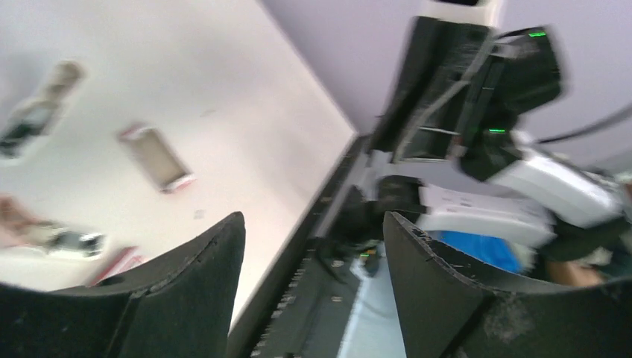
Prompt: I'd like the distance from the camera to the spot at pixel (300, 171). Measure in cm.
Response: 54.9

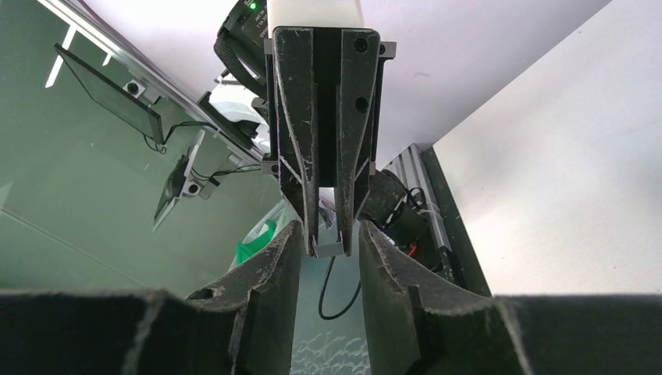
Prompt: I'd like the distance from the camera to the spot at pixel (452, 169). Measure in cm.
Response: 62.8

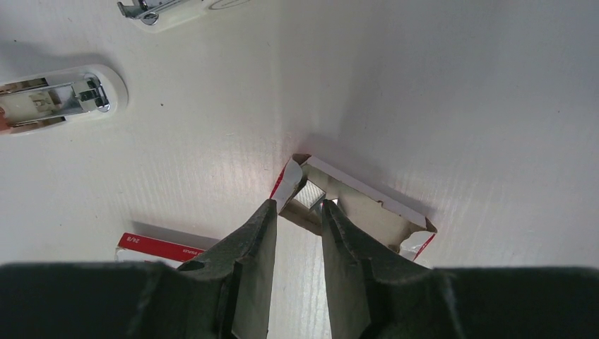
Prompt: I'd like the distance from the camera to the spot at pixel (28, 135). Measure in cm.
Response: 18.6

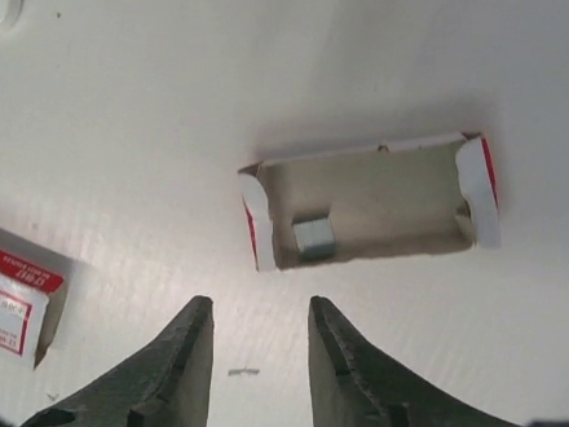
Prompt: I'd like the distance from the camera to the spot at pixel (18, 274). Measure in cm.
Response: 20.0

